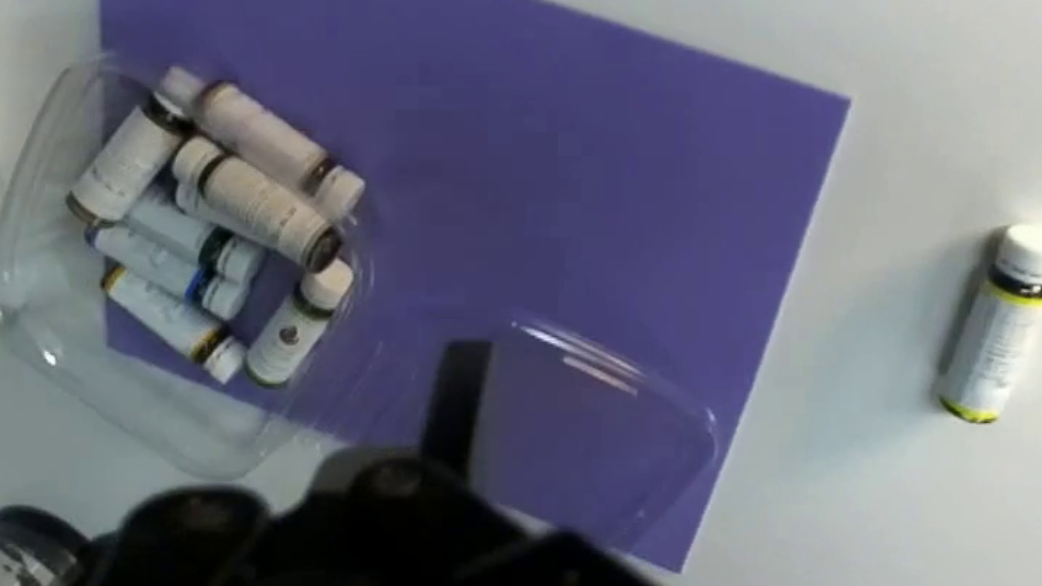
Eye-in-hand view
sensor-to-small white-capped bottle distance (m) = 0.402
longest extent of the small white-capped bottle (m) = 0.081
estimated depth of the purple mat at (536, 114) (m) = 0.442
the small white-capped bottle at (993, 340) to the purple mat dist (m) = 0.200
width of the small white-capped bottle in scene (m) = 0.026
